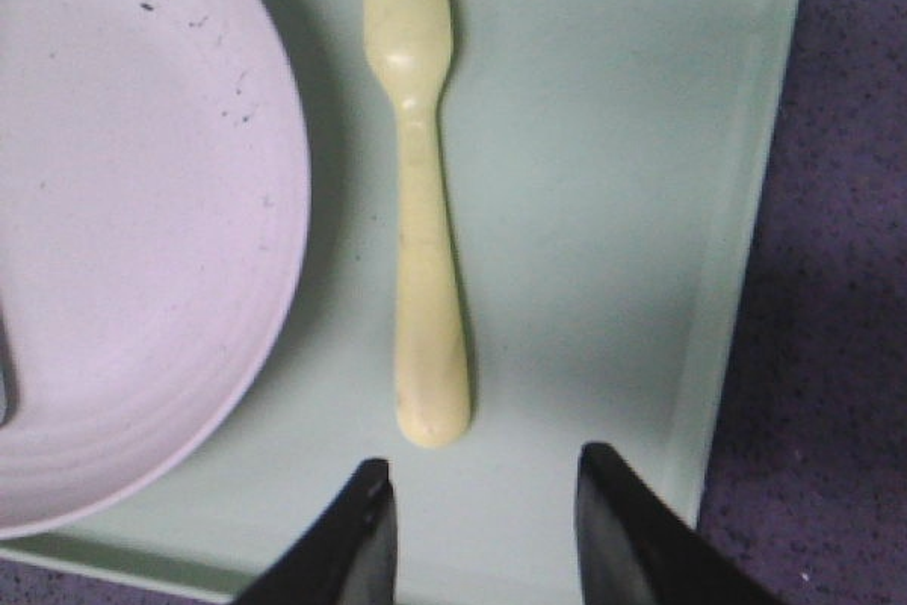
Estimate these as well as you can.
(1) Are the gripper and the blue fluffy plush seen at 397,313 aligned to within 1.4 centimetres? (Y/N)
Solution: The camera can't see the blue fluffy plush from here.
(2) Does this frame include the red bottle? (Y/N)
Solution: N
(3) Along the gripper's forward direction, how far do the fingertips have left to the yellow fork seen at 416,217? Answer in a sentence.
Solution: The approach-axis offset between the TCP and the yellow fork seen at 416,217 is 11.6 centimetres.
